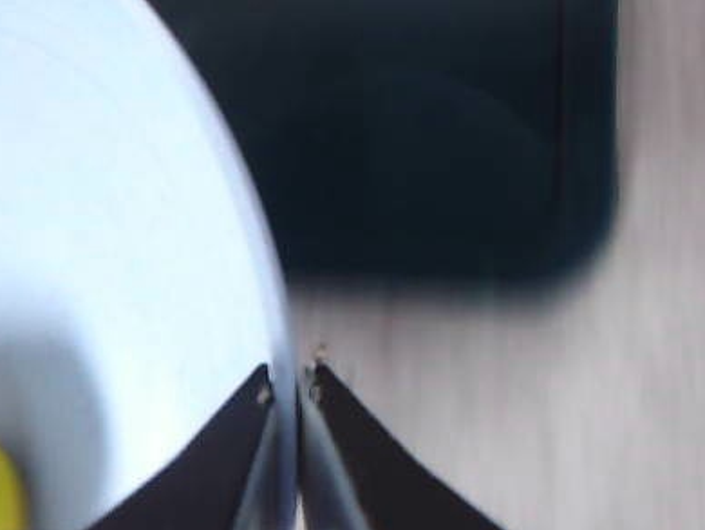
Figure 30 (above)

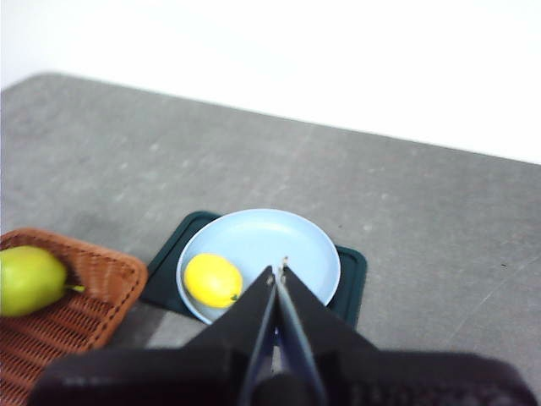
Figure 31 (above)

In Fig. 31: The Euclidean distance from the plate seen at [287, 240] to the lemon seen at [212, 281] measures 14 centimetres.
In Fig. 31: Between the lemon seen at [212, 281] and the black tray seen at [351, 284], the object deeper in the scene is the black tray.
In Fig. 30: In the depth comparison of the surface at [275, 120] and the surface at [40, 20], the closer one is the surface at [40, 20].
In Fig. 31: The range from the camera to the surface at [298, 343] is 9 centimetres.
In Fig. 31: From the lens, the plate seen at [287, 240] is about 52 centimetres away.
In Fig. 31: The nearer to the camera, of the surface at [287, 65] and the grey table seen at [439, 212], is the grey table seen at [439, 212].
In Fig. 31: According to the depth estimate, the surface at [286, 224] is 53 centimetres from the camera.
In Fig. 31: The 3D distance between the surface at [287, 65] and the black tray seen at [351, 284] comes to 46 centimetres.
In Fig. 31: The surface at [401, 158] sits 71 centimetres from the camera.
